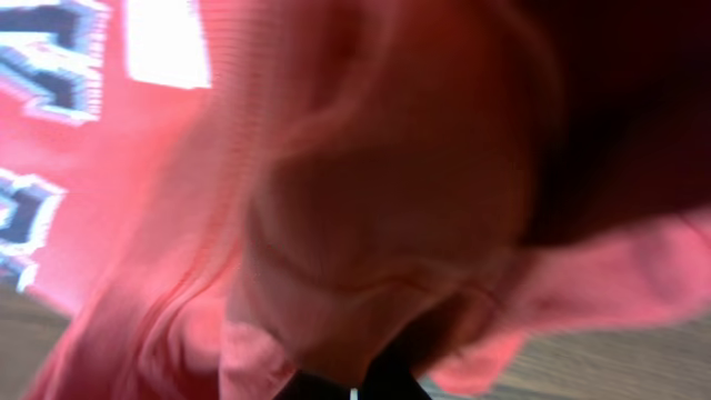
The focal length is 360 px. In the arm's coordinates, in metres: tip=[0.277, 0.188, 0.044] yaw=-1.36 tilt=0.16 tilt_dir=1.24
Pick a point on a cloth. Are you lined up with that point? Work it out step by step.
Cloth: pixel (416, 188)
Spot straight below the gripper: (371, 240)
Error right in the image ~ 0.016 m
Error up in the image ~ 0.031 m
Image right, in the arm's axes = (cos(yaw), sin(yaw)) = (cos(-1.36), sin(-1.36)) = (0.209, -0.978)
Image up, in the arm's axes = (-sin(yaw), cos(yaw)) = (0.978, 0.209)
Move = error right * image right + error up * image up = 0.016 * (0.209, -0.978) + 0.031 * (0.978, 0.209) = (0.034, -0.009) m
Goal = tip + move = (0.277, 0.188) + (0.034, -0.009) = (0.311, 0.179) m
Distance to move = sqrt(0.034**2 + (-0.009)**2) = 0.035 m
Lined up (within 0.02 m)? 0.035 >= 0.02, so no
